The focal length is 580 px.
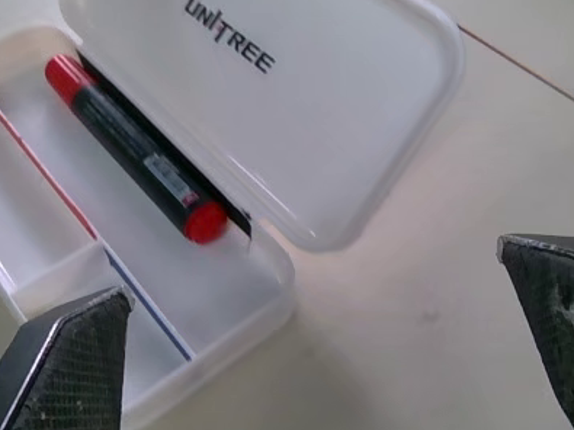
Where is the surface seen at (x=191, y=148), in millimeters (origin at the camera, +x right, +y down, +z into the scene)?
(-38, -26, 228)

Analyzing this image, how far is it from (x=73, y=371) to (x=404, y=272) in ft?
0.54

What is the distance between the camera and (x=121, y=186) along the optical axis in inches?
9.36

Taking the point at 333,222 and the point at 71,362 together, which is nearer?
the point at 71,362

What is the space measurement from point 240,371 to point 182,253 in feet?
0.17

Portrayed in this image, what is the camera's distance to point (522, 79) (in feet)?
0.98

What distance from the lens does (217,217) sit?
0.22m

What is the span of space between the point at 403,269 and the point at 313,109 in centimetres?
7.1

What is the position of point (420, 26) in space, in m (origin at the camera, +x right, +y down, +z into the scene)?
(0.041, -0.058, 0.183)

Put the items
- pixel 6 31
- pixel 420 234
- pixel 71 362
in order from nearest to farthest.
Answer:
1. pixel 71 362
2. pixel 420 234
3. pixel 6 31

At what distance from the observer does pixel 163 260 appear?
0.715ft

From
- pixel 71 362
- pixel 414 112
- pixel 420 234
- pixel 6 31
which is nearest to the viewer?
pixel 71 362

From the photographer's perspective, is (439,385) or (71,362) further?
(439,385)

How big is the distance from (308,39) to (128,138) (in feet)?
0.27

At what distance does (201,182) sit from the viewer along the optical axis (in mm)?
222

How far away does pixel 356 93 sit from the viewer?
0.640 ft

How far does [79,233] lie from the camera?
8.77 inches

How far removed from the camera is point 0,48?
0.898ft

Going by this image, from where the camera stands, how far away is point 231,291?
212 millimetres

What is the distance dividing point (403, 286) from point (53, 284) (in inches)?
5.09

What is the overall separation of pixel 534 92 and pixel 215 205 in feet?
0.58

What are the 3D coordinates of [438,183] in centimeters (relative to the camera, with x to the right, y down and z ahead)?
(6.5, -1.3, 25.1)

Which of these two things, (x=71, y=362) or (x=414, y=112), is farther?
(x=414, y=112)
